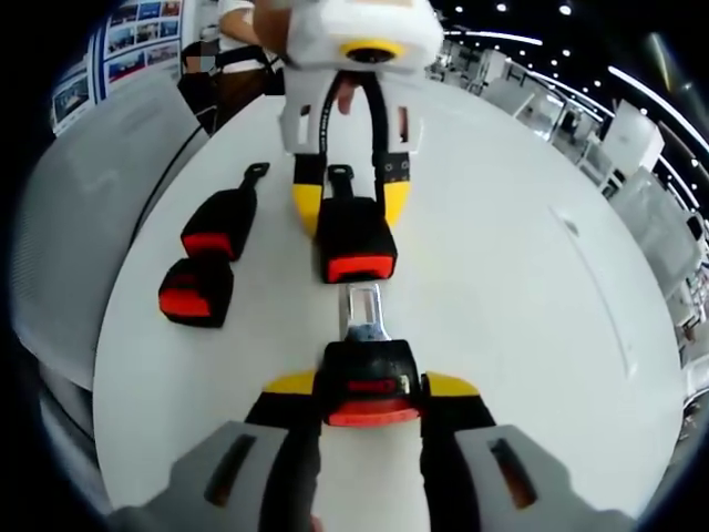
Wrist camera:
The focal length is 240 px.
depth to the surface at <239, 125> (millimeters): 346
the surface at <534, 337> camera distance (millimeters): 154
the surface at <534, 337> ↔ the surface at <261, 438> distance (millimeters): 203
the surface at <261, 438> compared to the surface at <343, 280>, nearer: surface at <261, 438>
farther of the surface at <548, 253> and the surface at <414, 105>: surface at <548, 253>
